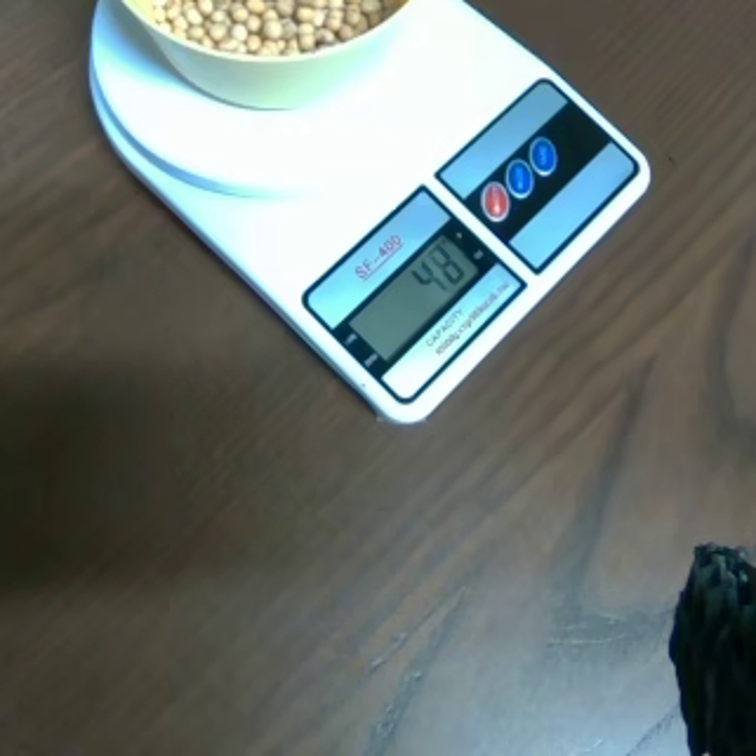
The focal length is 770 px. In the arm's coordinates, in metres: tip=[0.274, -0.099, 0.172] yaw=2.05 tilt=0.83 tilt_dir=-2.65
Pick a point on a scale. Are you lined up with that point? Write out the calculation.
Scale: at (462, 262)
Spot straight below the gripper: (323, 622)
Error right in the image ≈ 0.050 m
Error up in the image ≈ 0.127 m
Image right, in the arm's axes = (cos(yaw), sin(yaw)) = (cos(2.05), sin(2.05)) = (-0.461, 0.887)
Image up, in the arm's axes = (-sin(yaw), cos(yaw)) = (-0.887, -0.461)
Move = error right · image right + error up · image up = 0.050 · (-0.461, 0.887) + 0.127 · (-0.887, -0.461) = (-0.136, -0.014) m
Goal = tip + move = (0.274, -0.099) + (-0.136, -0.014) = (0.138, -0.113) m
Length of the move = √((-0.136)² + (-0.014)²) = 0.137 m
Lined up (within 0.02 m)? 0.137 ≥ 0.02, so no
